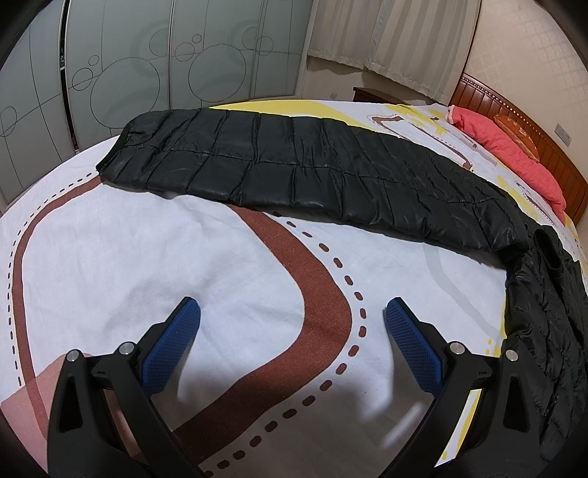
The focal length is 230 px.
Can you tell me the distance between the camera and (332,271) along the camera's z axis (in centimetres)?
12.4

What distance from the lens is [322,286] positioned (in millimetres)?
116

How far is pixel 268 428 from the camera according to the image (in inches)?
2.66

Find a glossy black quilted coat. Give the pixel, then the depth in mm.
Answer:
[331,176], 167 mm

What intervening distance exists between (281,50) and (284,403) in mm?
2152

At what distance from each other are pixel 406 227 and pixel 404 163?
9.9 centimetres

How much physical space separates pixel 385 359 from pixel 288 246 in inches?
3.20

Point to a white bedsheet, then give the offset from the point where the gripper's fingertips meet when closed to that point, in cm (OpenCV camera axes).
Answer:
(110,257), offset (-10.9, -2.3, -2.8)

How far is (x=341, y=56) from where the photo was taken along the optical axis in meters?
1.382

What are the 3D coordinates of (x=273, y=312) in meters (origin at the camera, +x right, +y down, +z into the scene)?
(-0.010, 0.035, 0.103)

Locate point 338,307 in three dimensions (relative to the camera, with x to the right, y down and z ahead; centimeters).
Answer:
(2.2, 3.5, 11.0)

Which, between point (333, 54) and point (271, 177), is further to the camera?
point (333, 54)

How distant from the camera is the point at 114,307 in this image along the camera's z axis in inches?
3.36

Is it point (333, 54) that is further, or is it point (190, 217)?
point (333, 54)

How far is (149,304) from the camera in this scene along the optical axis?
92 mm

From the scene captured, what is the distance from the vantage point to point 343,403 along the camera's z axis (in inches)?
3.08

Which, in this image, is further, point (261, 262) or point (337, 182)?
point (337, 182)

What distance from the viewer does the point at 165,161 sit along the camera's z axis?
15.1 centimetres

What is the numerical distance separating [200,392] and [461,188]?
272mm
